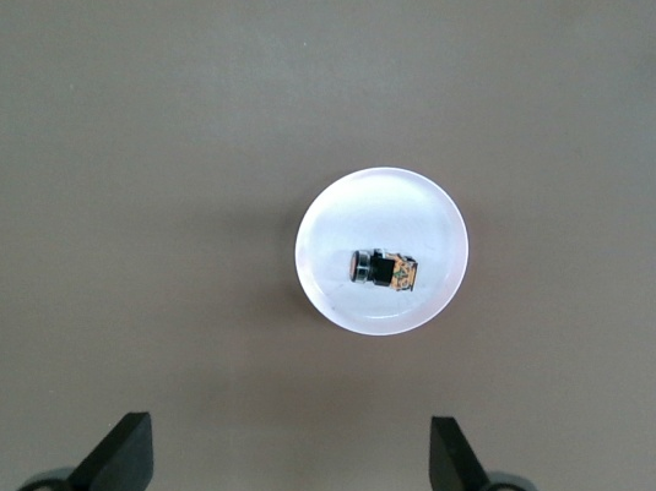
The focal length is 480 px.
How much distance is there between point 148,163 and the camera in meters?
0.500

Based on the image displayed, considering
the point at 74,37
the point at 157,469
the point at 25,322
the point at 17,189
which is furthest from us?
the point at 157,469

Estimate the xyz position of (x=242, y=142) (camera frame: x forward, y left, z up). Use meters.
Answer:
(0.497, 0.090, 0.107)

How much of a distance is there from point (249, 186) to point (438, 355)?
11.43 inches

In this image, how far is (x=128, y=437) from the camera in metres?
0.131

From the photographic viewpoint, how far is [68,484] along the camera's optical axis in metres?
0.110

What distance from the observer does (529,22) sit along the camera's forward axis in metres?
0.476

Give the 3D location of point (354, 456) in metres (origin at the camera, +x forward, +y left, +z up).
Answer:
(0.581, -0.033, -0.262)

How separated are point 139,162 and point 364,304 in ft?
0.943

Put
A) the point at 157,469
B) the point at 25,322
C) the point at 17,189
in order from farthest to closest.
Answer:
the point at 157,469 > the point at 25,322 > the point at 17,189

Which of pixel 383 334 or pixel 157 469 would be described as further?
pixel 157 469

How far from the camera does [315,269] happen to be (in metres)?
0.524

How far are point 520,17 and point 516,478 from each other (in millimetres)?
537

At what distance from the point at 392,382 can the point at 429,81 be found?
34.0 cm

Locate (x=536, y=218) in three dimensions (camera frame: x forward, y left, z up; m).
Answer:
(0.520, -0.228, 0.029)

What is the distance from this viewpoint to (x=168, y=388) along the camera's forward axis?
21.93 inches

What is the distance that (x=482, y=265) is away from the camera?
0.531 metres

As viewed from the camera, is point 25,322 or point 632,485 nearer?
point 25,322

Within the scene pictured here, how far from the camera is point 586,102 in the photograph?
1.619 ft

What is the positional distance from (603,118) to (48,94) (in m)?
0.575

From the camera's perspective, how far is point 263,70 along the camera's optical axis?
1.581 ft

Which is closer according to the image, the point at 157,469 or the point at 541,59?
the point at 541,59

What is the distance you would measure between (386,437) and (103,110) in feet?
1.609
